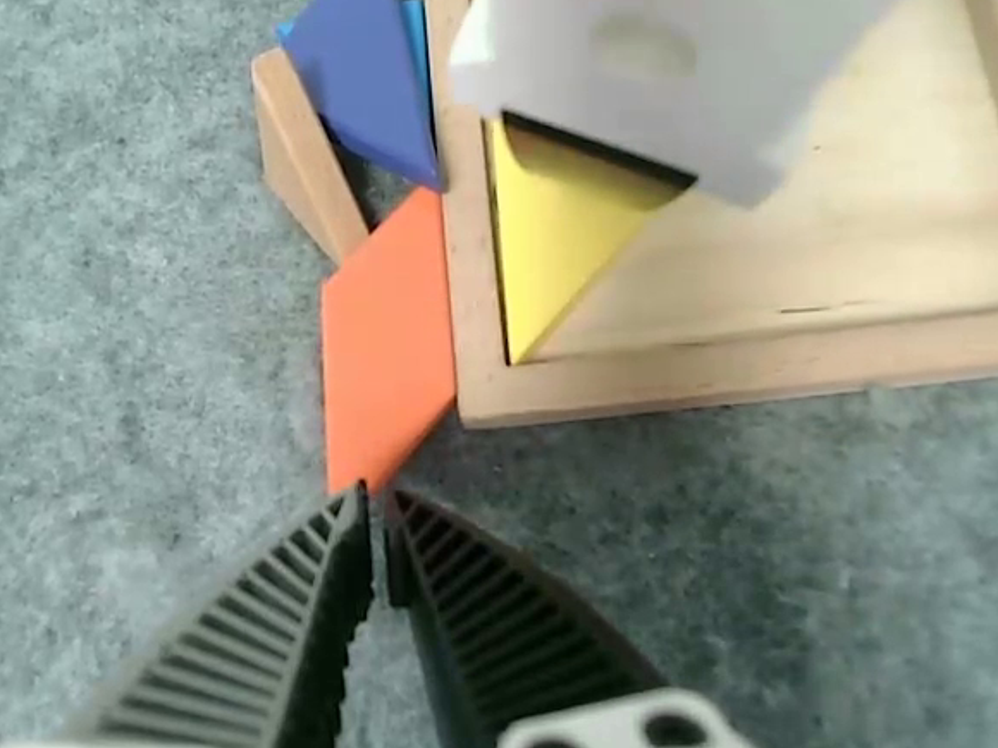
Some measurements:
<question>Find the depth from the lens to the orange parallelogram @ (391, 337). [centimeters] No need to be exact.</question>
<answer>14 centimeters</answer>
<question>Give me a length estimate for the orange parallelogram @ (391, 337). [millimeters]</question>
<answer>47 millimeters</answer>
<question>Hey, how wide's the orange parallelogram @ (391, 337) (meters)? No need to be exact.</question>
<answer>0.02 meters</answer>
